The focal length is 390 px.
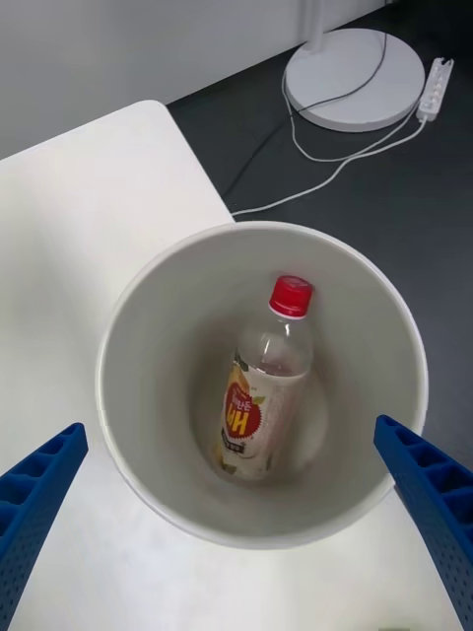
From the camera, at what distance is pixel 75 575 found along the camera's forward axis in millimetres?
408

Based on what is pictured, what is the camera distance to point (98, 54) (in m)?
1.411

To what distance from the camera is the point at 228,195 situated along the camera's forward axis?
152.1cm

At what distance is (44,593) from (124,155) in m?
0.602

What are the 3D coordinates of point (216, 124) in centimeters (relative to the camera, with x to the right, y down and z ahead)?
(-7.1, -84.5, 168.3)

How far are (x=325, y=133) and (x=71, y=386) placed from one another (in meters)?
1.513

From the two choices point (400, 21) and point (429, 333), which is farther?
point (400, 21)

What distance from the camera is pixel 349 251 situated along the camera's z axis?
26.7cm

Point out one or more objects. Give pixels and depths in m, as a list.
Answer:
- power strip [435,88]: 1.563 m
- gray bin [148,324]: 0.299 m

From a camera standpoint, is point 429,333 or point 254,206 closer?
point 429,333

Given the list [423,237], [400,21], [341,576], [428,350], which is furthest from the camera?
[400,21]

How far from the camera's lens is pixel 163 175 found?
1.989 ft

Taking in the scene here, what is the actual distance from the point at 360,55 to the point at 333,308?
1844 mm

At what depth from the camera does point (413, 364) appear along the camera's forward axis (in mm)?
240

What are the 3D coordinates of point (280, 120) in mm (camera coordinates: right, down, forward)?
(205, -846, 1651)

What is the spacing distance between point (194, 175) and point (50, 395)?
381 mm

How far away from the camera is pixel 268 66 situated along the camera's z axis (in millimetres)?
1799

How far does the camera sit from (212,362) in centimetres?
43.0
